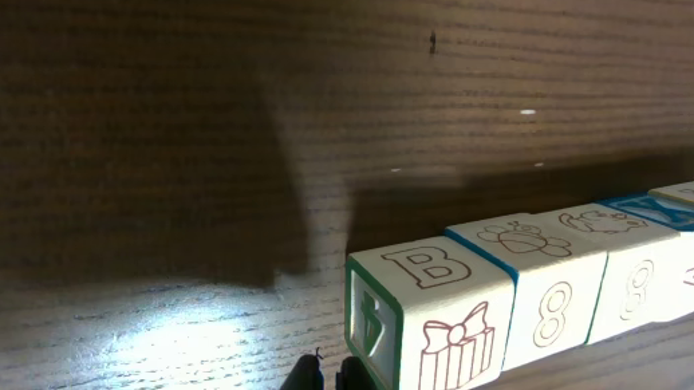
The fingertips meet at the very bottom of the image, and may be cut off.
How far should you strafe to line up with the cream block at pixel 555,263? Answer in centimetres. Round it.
Just about 6 centimetres right.
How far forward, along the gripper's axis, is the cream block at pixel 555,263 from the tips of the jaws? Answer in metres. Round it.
Looks like 0.02 metres.
